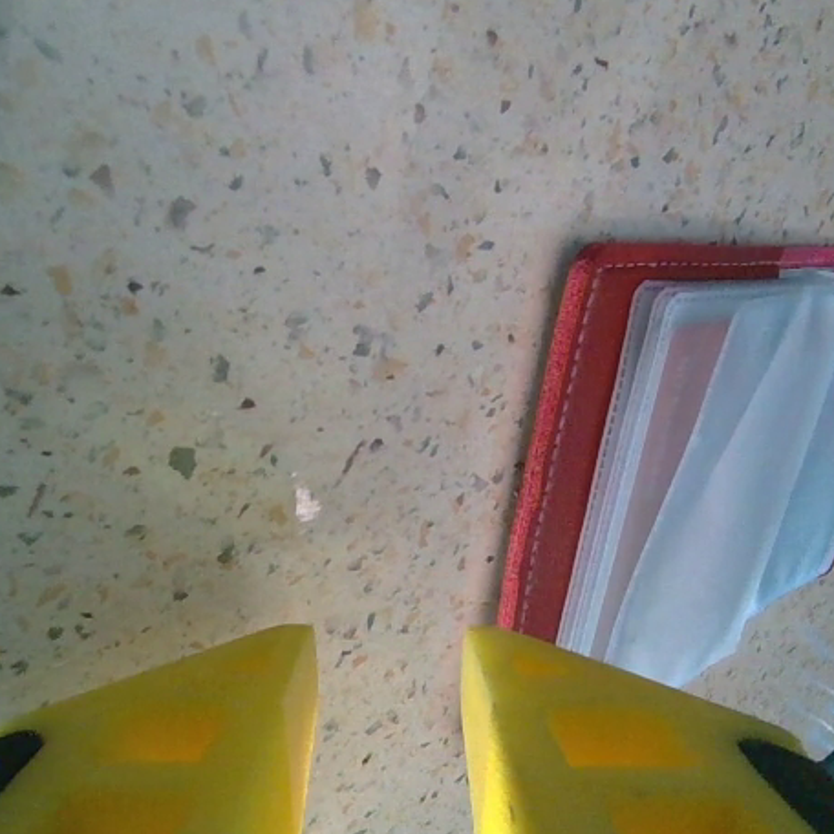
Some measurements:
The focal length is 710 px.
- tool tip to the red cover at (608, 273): 7 cm.
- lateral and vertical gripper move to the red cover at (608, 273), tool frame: 3 cm to the right; 4 cm up.
